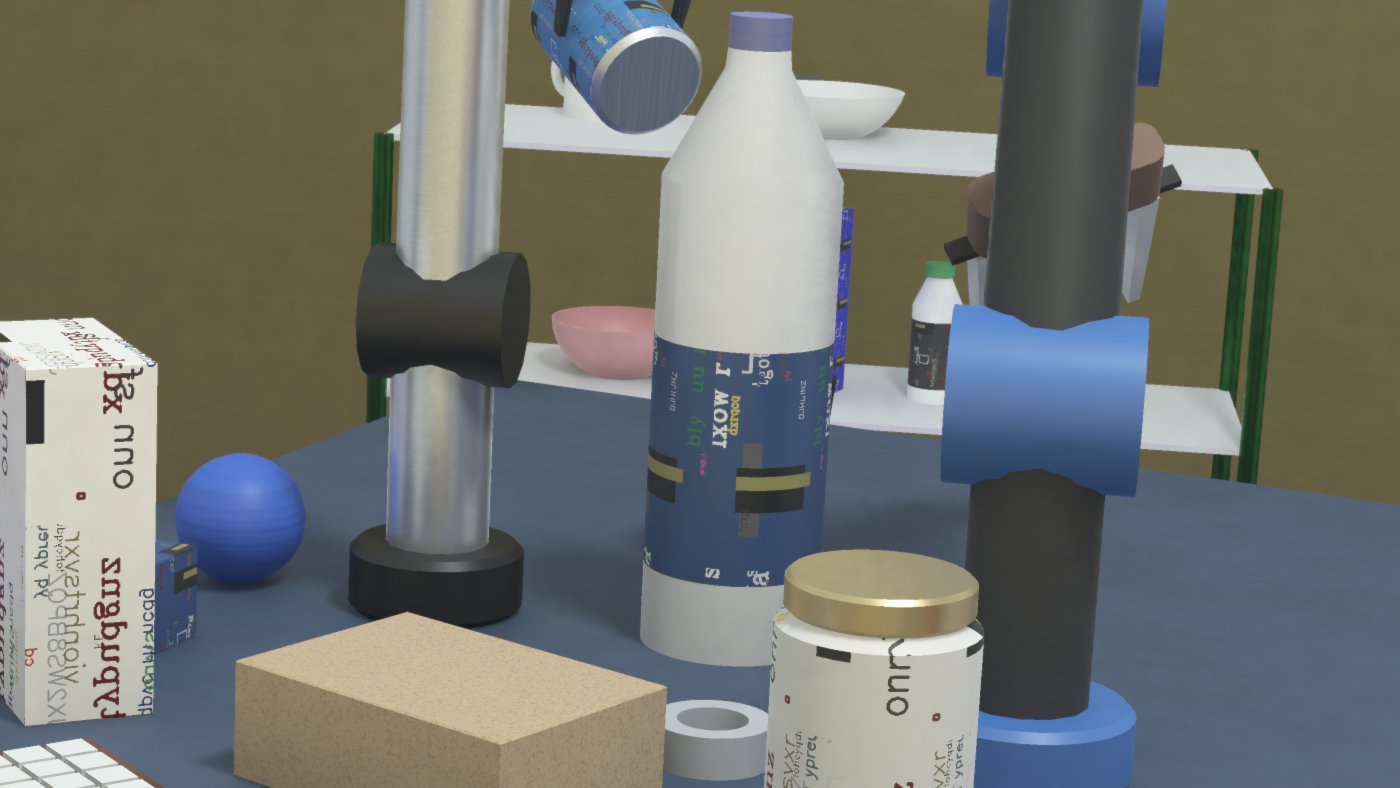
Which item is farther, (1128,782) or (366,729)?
(1128,782)

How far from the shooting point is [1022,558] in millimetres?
1323

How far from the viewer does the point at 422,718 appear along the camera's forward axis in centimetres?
124.6

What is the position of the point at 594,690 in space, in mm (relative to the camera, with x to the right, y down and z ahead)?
(-44, 123, 1292)

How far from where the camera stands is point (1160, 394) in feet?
10.833

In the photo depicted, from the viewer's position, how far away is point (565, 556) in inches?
66.43

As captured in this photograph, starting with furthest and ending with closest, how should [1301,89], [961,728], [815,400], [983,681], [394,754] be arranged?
[1301,89], [815,400], [983,681], [394,754], [961,728]

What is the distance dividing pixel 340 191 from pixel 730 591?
9.533 ft

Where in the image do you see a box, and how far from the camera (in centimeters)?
(441, 714), 125.2 centimeters

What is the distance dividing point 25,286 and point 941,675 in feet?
11.205

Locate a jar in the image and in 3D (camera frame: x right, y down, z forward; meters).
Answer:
[874, 673], at (0.065, 0.104, 1.157)

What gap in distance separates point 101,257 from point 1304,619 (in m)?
2.999

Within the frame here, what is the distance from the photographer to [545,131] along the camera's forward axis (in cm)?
315.3

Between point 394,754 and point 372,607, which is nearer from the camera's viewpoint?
point 394,754

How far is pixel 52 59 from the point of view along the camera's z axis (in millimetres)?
4333

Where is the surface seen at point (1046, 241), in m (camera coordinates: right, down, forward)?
(0.147, -0.065, 1.323)

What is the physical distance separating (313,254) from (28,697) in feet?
9.905

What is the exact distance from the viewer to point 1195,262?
13.926 ft

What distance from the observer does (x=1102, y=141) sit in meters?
1.336
